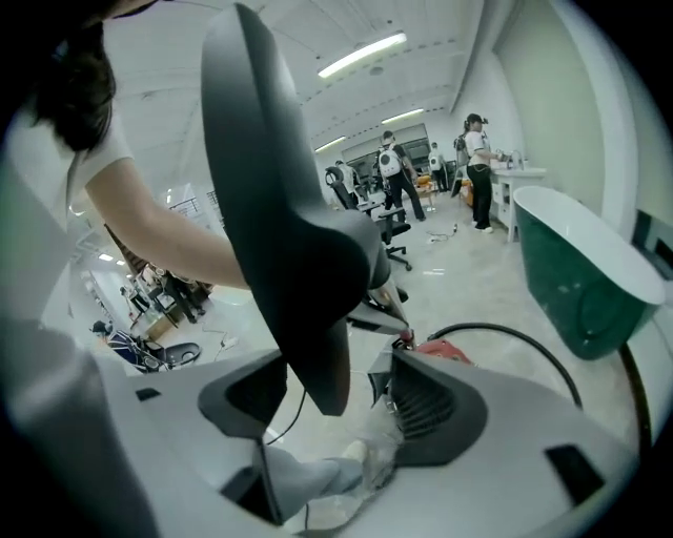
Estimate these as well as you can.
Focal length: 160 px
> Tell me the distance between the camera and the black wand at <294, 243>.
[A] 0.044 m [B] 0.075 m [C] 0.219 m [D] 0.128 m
B
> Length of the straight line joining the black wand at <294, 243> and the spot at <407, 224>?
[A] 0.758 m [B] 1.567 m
B
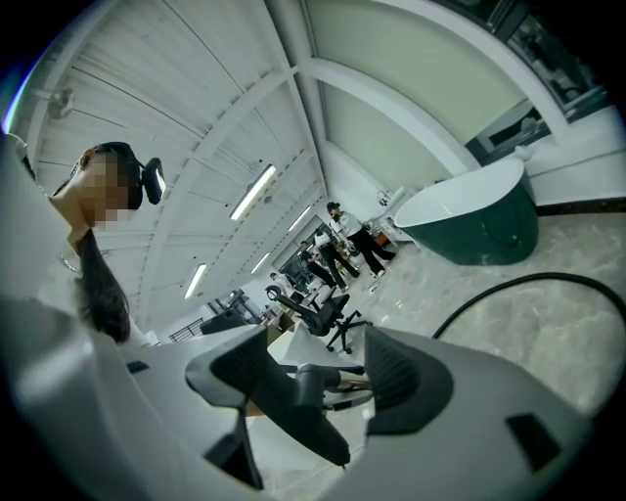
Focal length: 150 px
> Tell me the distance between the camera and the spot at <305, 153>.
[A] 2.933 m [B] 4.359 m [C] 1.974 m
A
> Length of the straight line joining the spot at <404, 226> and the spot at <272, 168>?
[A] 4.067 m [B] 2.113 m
B
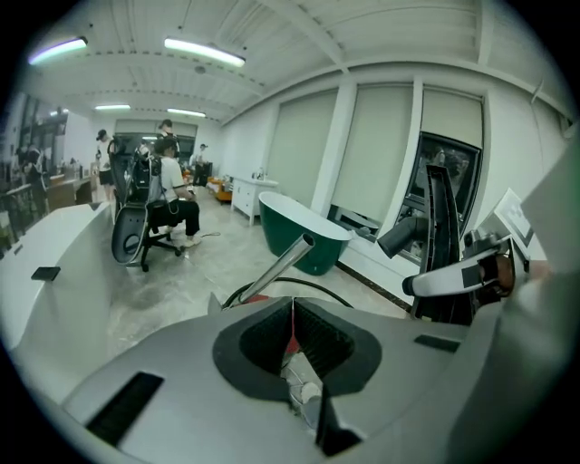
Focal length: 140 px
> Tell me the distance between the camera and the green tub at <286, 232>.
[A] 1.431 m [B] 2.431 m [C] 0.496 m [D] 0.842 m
A
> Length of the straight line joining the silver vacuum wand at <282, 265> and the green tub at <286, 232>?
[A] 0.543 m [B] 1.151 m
B
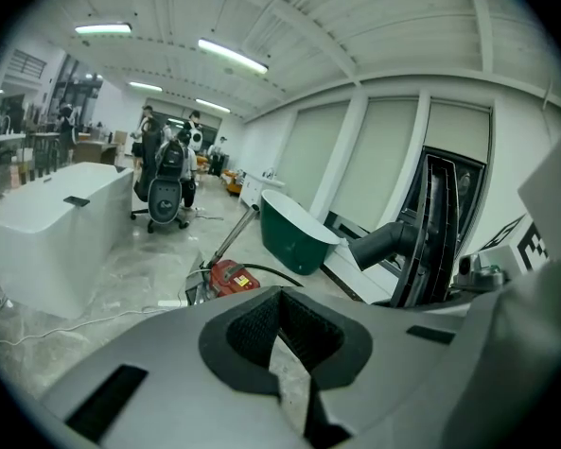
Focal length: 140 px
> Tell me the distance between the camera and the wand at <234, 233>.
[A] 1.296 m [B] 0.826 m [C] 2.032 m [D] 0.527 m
D
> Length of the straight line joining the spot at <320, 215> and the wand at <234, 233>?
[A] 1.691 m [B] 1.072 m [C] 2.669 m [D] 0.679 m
A
